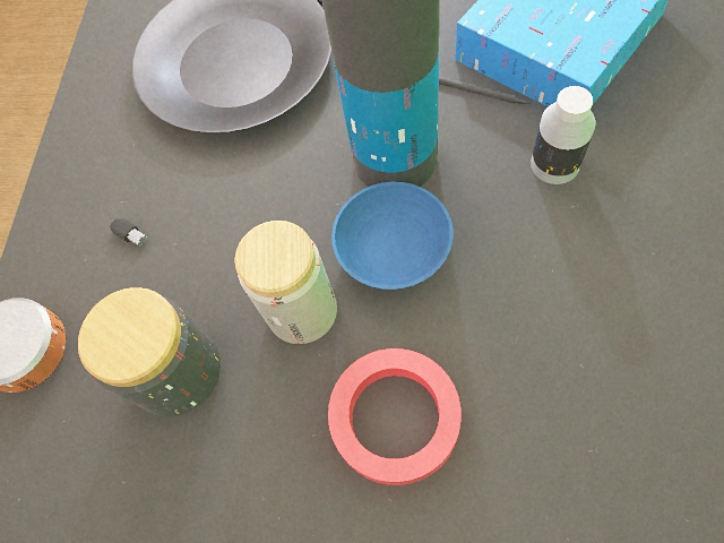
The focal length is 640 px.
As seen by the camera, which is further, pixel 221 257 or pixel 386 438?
pixel 221 257

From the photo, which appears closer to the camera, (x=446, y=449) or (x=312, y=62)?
(x=446, y=449)

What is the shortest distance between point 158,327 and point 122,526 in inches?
7.32

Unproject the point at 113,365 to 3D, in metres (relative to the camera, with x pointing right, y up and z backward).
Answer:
(-0.188, -0.071, -0.482)

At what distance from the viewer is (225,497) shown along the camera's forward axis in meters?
0.542

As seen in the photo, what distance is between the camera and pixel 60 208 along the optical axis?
68.4 cm

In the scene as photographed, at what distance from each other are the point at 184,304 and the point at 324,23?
14.08 inches

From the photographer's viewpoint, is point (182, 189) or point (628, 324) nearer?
point (628, 324)

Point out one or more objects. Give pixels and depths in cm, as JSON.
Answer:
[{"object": "plate", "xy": [229, 61], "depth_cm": 74.3}, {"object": "bowl", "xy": [391, 235], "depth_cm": 62.6}, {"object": "plug", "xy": [127, 231], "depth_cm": 64.8}, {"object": "bottle", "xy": [563, 136], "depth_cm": 57.2}]

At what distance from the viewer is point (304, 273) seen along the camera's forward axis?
19.09 inches

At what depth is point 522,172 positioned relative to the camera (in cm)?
64.6

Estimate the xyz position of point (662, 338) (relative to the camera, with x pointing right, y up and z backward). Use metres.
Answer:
(0.265, -0.059, -0.562)

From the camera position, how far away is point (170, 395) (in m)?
0.521

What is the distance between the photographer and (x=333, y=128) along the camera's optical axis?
693 millimetres

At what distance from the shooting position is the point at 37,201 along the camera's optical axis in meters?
0.691

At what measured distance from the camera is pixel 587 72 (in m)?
0.621

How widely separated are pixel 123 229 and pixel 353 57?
31.3cm

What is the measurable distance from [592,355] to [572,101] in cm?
22.4
